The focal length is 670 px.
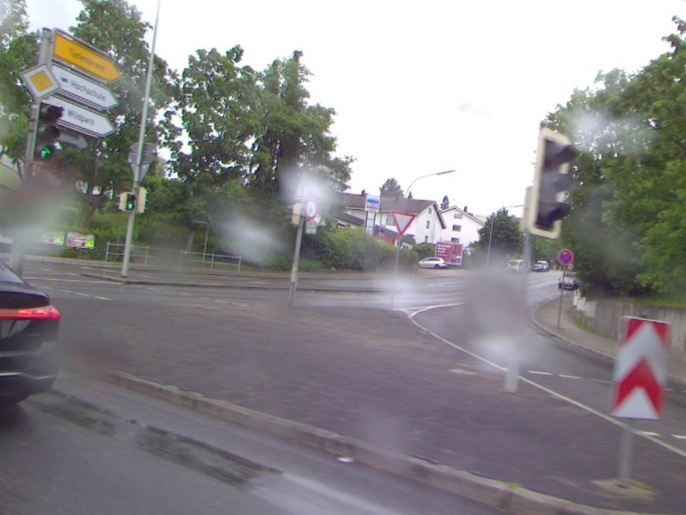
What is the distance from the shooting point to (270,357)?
384 inches

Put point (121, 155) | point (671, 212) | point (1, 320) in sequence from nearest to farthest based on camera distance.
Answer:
point (1, 320)
point (671, 212)
point (121, 155)

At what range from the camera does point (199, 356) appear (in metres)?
9.14

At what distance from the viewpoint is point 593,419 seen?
756 cm

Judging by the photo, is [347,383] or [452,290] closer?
[347,383]

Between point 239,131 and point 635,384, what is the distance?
47235 mm

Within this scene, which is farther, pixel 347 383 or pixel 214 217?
pixel 214 217

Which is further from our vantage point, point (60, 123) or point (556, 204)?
point (60, 123)

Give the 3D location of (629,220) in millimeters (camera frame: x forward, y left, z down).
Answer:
(22750, -10221, -1296)

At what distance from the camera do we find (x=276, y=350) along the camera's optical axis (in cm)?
1056

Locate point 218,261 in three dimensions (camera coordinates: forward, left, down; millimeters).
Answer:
(46016, 8197, 277)

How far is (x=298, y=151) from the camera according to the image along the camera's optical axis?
1933 inches

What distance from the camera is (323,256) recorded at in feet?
176

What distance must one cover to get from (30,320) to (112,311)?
888cm

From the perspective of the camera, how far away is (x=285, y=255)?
170 ft

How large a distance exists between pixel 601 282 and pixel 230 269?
992 inches

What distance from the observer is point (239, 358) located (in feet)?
30.5

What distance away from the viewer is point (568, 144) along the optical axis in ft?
28.5

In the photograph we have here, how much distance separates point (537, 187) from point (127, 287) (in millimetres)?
16544

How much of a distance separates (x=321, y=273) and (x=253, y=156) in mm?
12928

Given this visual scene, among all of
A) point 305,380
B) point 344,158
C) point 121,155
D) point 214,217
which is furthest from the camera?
point 344,158

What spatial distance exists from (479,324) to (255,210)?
2243 centimetres

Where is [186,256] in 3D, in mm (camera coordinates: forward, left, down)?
(43611, 9705, 3)
